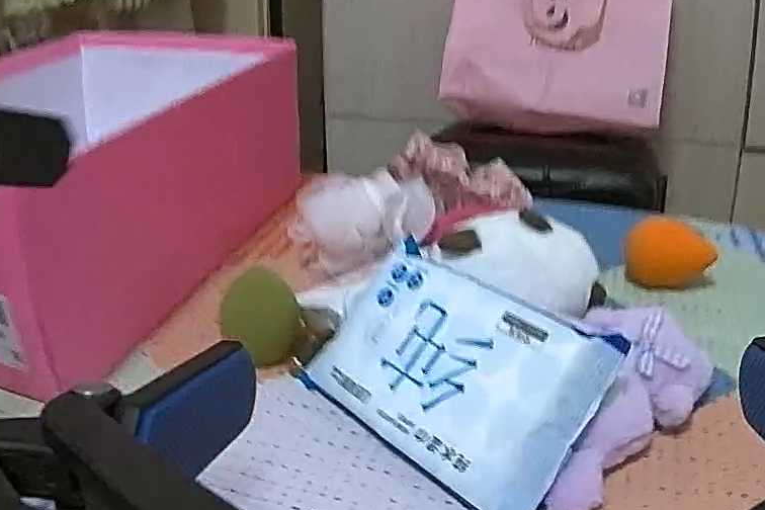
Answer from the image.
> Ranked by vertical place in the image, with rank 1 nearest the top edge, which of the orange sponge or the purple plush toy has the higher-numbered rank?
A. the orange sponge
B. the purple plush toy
B
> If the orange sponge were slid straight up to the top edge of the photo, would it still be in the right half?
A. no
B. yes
B
